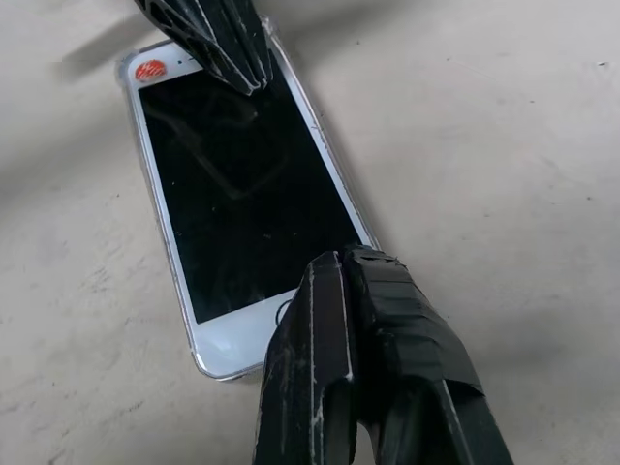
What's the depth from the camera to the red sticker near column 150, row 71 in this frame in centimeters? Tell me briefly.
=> Estimated at 13.5 cm.
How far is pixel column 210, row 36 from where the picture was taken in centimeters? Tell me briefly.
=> I'd estimate 11.4 cm.
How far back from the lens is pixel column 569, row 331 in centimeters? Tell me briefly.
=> Close to 10.3 cm.
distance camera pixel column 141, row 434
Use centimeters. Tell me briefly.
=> Roughly 10.1 cm.
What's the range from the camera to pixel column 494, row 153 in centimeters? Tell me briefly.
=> Approximately 12.0 cm.
